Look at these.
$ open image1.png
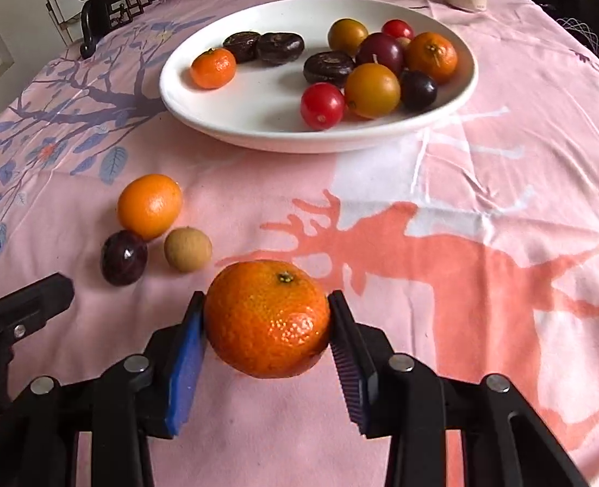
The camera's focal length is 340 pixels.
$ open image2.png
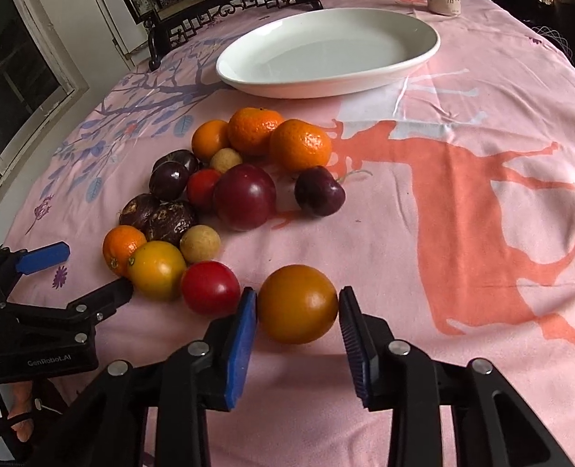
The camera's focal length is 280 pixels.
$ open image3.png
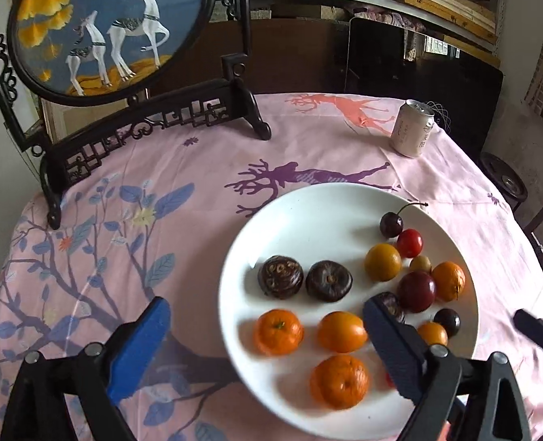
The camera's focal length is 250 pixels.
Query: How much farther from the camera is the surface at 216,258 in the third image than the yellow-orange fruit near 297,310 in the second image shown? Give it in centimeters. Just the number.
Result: 13.9
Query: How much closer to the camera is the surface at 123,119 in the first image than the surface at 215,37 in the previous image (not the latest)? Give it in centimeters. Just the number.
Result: 20.6
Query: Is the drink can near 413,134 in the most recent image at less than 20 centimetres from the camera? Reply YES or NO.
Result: NO
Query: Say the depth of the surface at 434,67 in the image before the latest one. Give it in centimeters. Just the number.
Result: 22.8
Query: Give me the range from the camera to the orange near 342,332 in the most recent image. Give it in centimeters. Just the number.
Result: 16.7
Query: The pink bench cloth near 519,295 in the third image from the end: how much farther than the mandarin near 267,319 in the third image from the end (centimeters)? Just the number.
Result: 4.1
